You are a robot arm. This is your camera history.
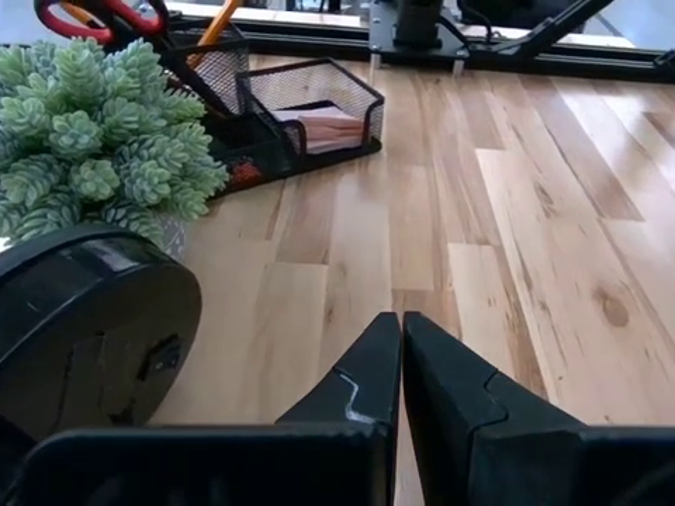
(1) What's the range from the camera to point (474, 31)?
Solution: 60.6cm
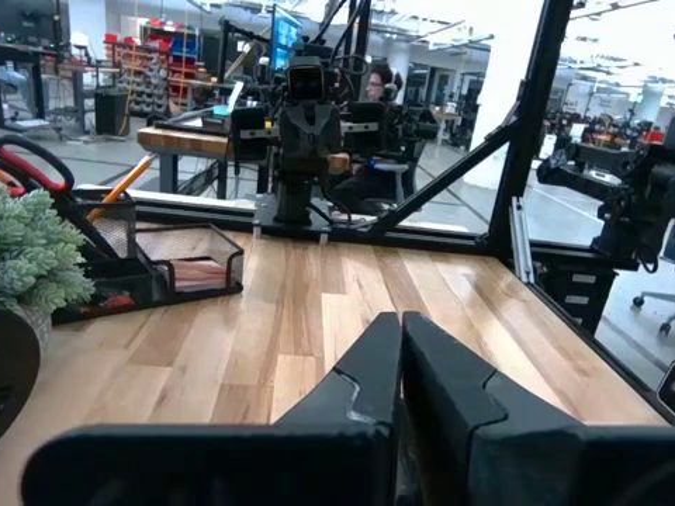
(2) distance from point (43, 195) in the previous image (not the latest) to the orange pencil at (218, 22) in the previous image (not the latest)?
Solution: 23.2cm
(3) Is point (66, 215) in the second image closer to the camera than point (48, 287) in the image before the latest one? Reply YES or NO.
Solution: NO
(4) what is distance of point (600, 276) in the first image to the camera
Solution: 32.1cm
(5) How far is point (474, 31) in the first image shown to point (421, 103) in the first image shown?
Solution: 18.3cm
